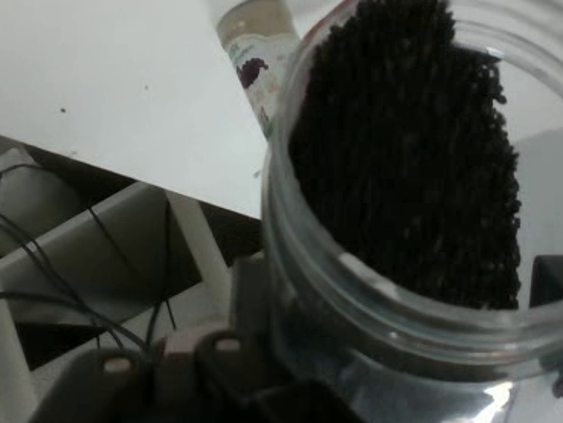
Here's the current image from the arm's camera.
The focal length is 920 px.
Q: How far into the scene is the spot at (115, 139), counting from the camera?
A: About 0.523 metres.
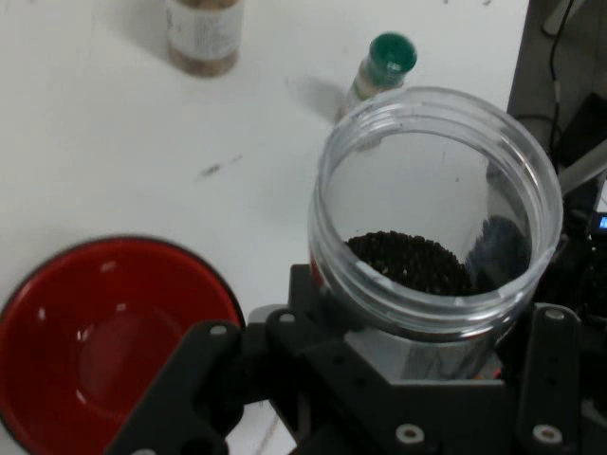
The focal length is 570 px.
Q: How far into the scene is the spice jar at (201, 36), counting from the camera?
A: About 0.458 metres.
